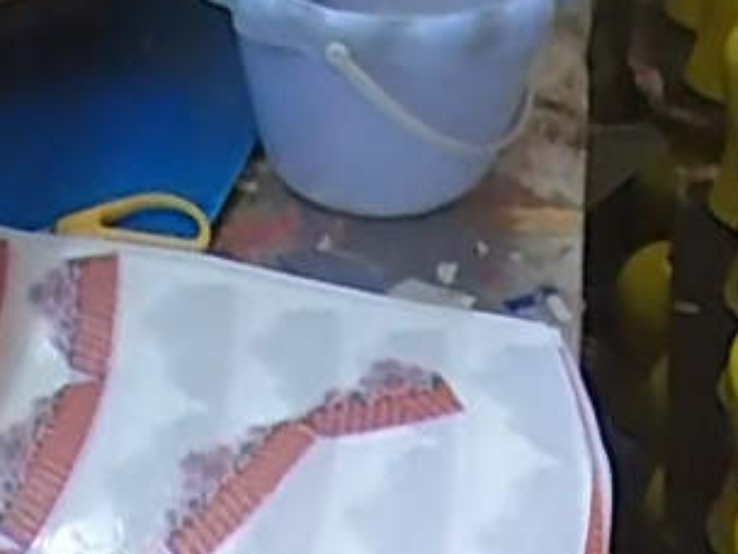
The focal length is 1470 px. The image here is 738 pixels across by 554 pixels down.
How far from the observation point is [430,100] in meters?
0.58

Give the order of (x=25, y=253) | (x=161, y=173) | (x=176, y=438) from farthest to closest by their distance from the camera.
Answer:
(x=161, y=173)
(x=25, y=253)
(x=176, y=438)

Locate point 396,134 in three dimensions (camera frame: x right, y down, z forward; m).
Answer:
(0.011, -0.057, 0.583)

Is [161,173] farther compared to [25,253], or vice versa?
[161,173]

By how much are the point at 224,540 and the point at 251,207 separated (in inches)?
7.50

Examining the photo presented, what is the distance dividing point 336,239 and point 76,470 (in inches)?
6.66

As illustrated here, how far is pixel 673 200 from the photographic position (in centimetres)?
128.8

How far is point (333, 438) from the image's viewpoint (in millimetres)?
542

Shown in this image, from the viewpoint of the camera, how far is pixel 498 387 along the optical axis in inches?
22.39

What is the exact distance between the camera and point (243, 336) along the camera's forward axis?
58.3 cm

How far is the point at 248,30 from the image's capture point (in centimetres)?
58.1

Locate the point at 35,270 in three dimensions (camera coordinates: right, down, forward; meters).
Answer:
(-0.135, -0.003, 0.593)

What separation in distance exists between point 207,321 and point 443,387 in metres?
0.10

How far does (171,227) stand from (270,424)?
0.11 m

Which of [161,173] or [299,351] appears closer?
[299,351]

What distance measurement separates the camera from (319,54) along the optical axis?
22.17 inches

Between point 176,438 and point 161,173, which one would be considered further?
point 161,173

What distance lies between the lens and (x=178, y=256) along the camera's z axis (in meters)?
0.60

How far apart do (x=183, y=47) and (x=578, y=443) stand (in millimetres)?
302

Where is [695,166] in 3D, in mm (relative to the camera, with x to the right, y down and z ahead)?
(284, -96, 1275)

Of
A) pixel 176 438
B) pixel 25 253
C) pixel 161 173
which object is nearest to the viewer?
pixel 176 438

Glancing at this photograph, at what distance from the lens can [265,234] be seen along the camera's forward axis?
2.078ft

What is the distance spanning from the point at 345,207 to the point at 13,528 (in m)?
0.22
